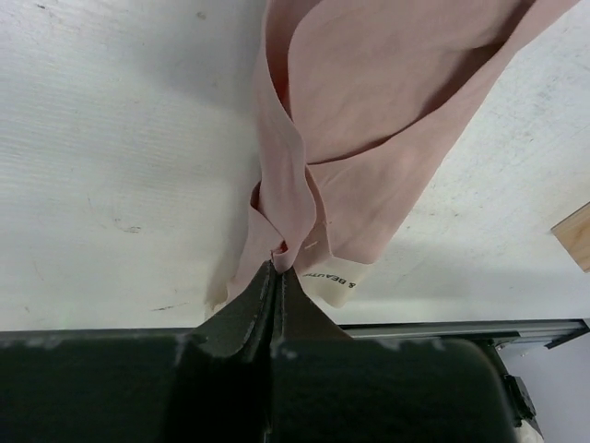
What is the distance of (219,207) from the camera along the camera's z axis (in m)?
0.217

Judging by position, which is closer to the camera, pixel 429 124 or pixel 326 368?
pixel 326 368

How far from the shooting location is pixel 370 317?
41.7 centimetres

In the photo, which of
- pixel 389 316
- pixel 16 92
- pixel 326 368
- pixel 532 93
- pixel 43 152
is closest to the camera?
pixel 326 368

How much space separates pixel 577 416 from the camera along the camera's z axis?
2.369 feet

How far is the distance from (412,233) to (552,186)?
4.52 inches

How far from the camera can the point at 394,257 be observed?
31.6cm

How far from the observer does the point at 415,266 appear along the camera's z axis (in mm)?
337

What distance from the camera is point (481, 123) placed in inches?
8.28

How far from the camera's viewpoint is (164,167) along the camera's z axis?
18.5 cm

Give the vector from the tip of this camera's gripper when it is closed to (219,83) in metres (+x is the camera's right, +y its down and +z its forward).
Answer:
(-0.027, -0.077, 0.007)

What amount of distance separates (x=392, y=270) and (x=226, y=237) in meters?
0.168

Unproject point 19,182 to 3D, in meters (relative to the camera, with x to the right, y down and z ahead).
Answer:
(-0.132, -0.019, 0.173)

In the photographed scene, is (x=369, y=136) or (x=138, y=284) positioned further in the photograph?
(x=138, y=284)

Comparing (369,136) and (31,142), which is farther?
(369,136)

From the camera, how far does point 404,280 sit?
0.355m

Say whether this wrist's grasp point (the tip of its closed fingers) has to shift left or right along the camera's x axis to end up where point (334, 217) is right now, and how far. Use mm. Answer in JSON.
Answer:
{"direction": "right", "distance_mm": 33}

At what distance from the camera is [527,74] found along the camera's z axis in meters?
0.189

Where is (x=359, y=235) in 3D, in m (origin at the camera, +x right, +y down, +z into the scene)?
(0.049, 0.010, 0.267)

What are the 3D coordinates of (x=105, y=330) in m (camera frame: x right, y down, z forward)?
(-0.159, 0.092, 0.305)

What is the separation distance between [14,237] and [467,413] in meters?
0.241

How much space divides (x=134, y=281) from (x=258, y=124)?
15.8cm

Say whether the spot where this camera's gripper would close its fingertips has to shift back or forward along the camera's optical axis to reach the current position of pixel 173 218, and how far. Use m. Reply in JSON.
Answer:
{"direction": "forward", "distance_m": 0.067}

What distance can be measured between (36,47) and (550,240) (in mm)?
429

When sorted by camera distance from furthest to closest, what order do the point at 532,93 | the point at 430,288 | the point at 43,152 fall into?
1. the point at 430,288
2. the point at 532,93
3. the point at 43,152

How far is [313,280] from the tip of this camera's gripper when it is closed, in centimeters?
15.6

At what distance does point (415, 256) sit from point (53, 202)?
272mm
